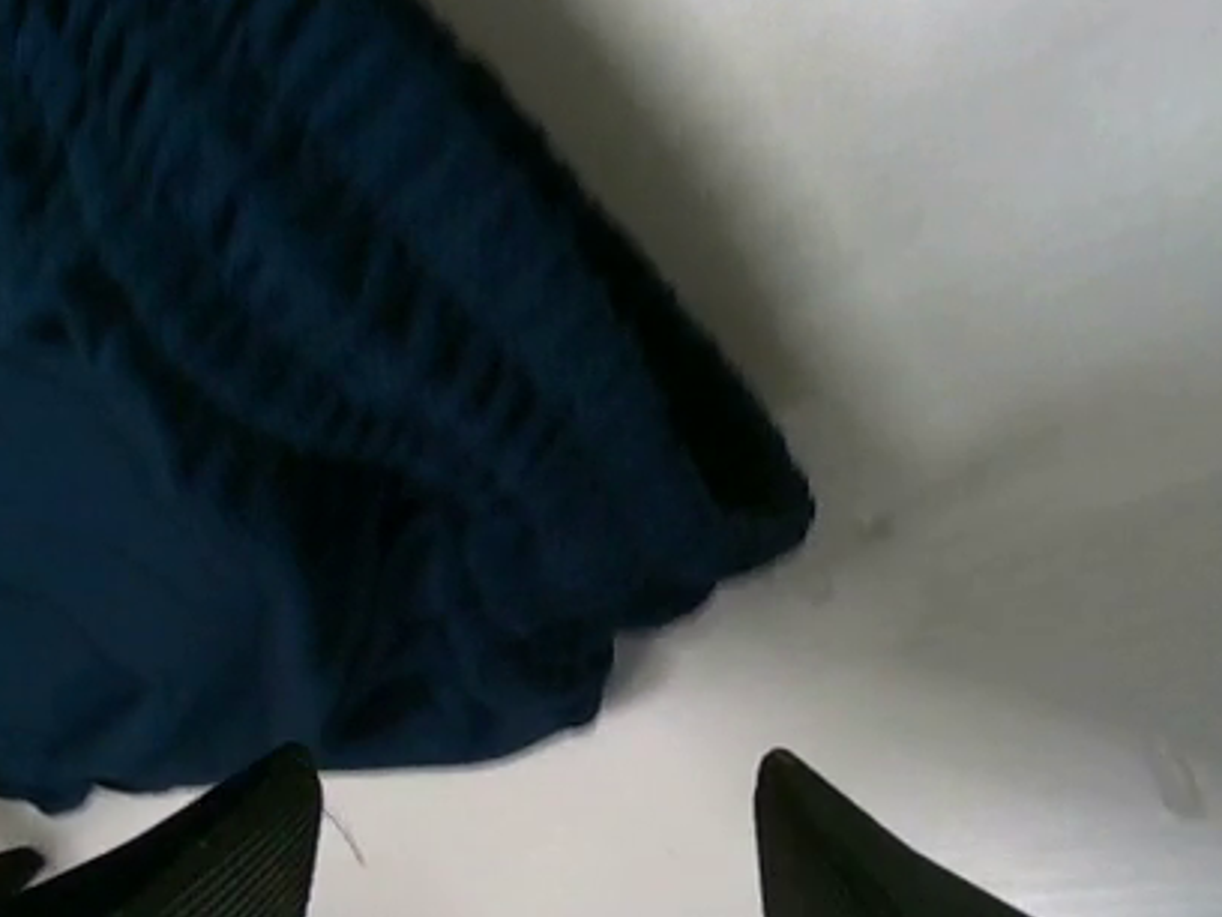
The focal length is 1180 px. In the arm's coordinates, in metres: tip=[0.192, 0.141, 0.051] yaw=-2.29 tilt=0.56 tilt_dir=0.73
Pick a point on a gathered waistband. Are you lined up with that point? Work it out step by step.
Gathered waistband: at (435, 349)
Where the gripper would land: (636, 639)
Gap right in the image ≈ -0.022 m
Gap up in the image ≈ 0.046 m
Image right, in the arm's axes = (cos(yaw), sin(yaw)) = (cos(-2.29), sin(-2.29)) = (-0.659, -0.752)
Image up, in the arm's axes = (-sin(yaw), cos(yaw)) = (0.752, -0.659)
Move = gap right × image right + gap up × image up = -0.022 × (-0.659, -0.752) + 0.046 × (0.752, -0.659) = (0.049, -0.014) m
New position = tip + move = (0.192, 0.141) + (0.049, -0.014) = (0.241, 0.127) m
Distance to move = √(0.049² + (-0.014)²) = 0.051 m
Lined up (within 0.02 m)? 0.051 ≥ 0.02, so no
